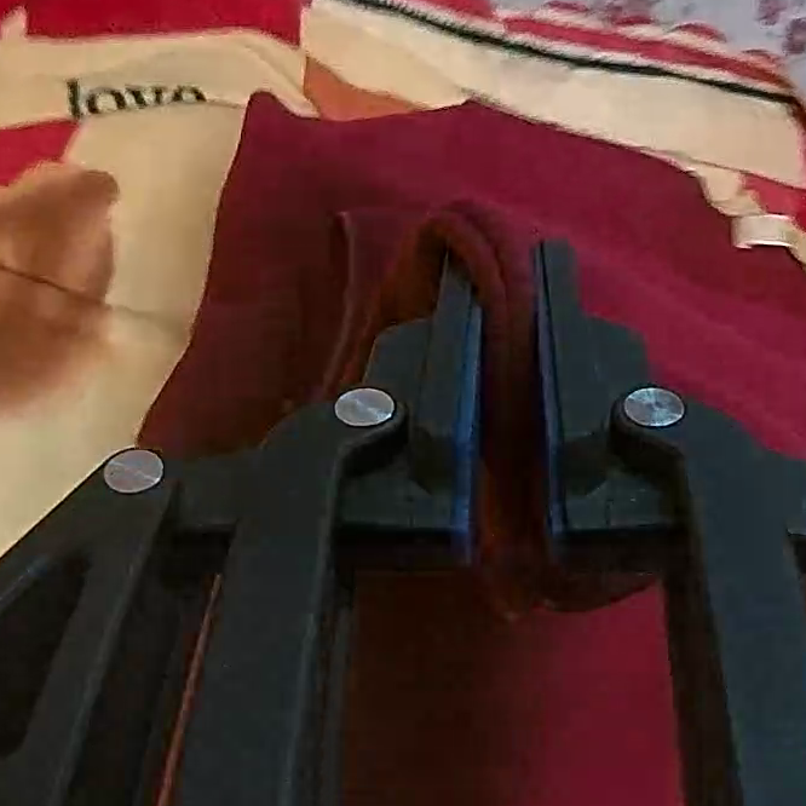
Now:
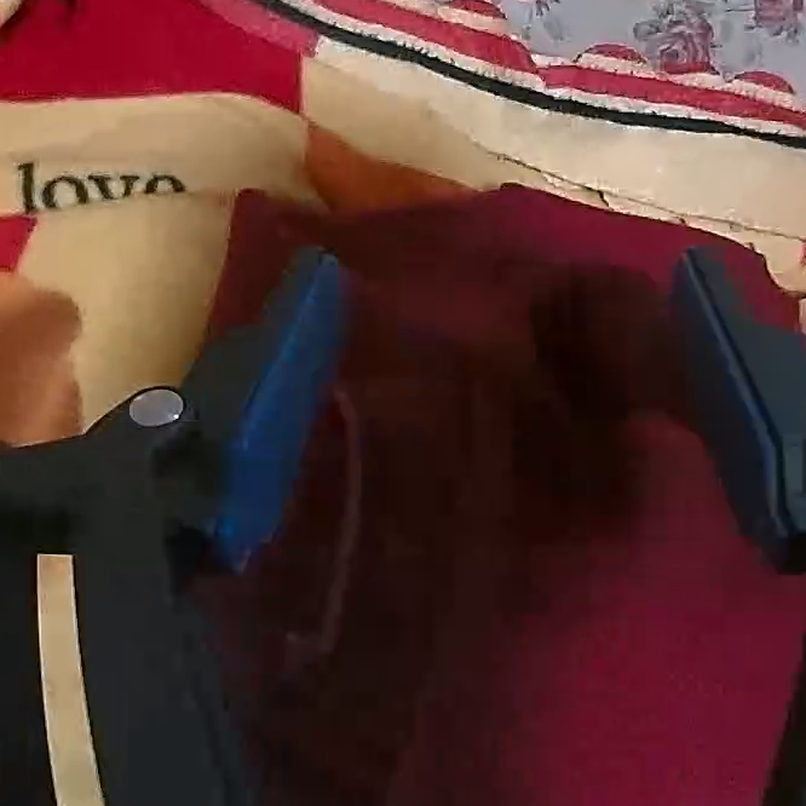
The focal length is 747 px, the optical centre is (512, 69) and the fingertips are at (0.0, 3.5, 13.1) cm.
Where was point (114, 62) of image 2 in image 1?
[145, 8]
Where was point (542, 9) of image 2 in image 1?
out of view
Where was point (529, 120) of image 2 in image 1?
[492, 61]
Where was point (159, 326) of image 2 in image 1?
[182, 200]
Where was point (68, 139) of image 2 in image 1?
[105, 67]
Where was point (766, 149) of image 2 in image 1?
[702, 93]
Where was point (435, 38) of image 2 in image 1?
out of view
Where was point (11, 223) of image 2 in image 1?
[57, 125]
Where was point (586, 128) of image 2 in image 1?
[540, 70]
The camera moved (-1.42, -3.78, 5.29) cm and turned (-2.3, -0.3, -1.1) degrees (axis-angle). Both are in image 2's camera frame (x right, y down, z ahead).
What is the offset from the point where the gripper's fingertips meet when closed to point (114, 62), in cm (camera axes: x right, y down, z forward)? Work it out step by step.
Match in image 1: (145, 8)
Lens distortion: too large to triangulate
Depth by eye ~ 23.9 cm
Right of the camera ~ -14.2 cm
Down from the camera ~ -0.3 cm
Offset = (right, down, depth) - fingertips = (-14.2, -0.3, 23.9) - (0.0, 3.5, 13.1) = (-14.2, -3.8, 10.8) cm
Would the fingertips close on that exact spot? no
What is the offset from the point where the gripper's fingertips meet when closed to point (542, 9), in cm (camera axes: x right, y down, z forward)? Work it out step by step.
Match in image 1: out of view, so can't triangulate
Depth by eye ~ 30.7 cm
Right of the camera = (x - centre x) * depth / focal length = (542 - 512) * 30.7 / 747 = 1.2 cm
Down from the camera = (y - centre y) * depth / focal length = (9 - 69) * 30.7 / 747 = -2.5 cm
Offset = (right, down, depth) - fingertips = (1.2, -2.5, 30.7) - (0.0, 3.5, 13.1) = (1.2, -6.0, 17.6) cm
Would the fingertips close on that exact spot? no
